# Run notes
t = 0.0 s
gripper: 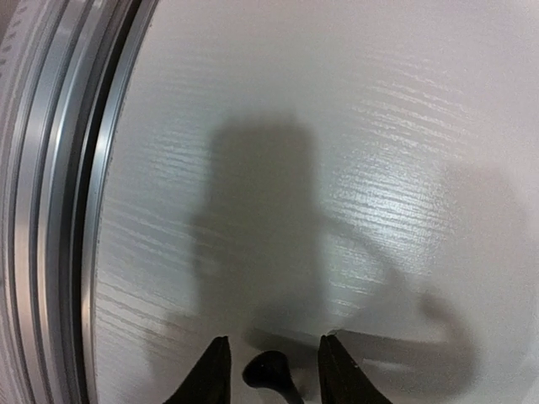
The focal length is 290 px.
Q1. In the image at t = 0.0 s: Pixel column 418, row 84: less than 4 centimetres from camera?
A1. no

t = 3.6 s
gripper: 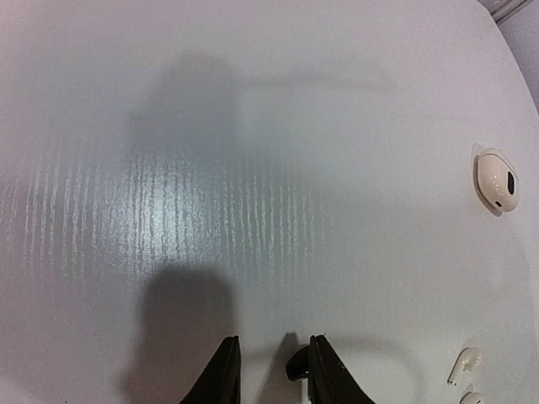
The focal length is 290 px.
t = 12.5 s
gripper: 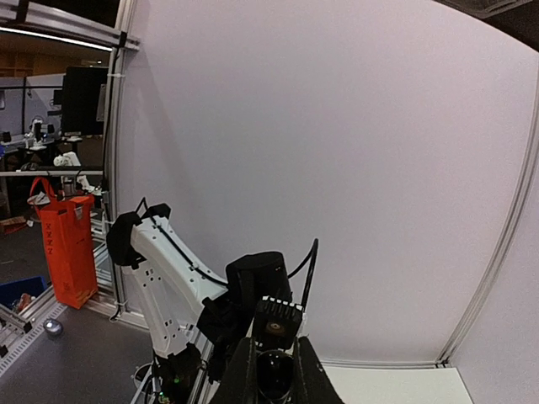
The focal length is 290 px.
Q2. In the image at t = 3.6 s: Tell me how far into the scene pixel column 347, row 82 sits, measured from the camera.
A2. 16.1 centimetres

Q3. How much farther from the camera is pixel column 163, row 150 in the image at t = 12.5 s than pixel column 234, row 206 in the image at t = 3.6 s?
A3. 48.9 centimetres

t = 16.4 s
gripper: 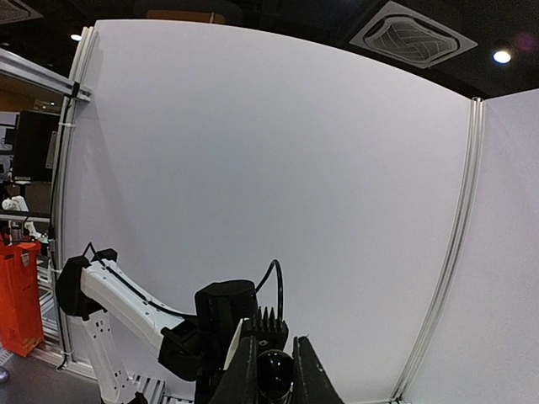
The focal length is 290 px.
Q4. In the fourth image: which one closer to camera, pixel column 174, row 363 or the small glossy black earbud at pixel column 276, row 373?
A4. the small glossy black earbud at pixel column 276, row 373

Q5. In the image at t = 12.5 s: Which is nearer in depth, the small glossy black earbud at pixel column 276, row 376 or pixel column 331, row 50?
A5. the small glossy black earbud at pixel column 276, row 376

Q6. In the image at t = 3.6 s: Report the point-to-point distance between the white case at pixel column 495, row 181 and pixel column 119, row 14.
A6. 27.6 centimetres

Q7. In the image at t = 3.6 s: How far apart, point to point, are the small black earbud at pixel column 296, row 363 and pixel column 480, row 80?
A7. 33.1 centimetres

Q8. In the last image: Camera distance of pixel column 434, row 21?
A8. 178.3 centimetres

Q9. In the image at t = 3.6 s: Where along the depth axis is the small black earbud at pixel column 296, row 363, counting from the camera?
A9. 10.8 centimetres

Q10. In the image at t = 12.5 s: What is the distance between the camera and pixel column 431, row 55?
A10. 49.8 centimetres

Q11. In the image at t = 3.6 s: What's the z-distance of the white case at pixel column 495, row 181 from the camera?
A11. 17.2 centimetres

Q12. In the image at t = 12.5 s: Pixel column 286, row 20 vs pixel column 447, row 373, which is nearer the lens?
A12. pixel column 286, row 20

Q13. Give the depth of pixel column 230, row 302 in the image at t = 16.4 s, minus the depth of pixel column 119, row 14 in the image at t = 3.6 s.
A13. 17.0 centimetres

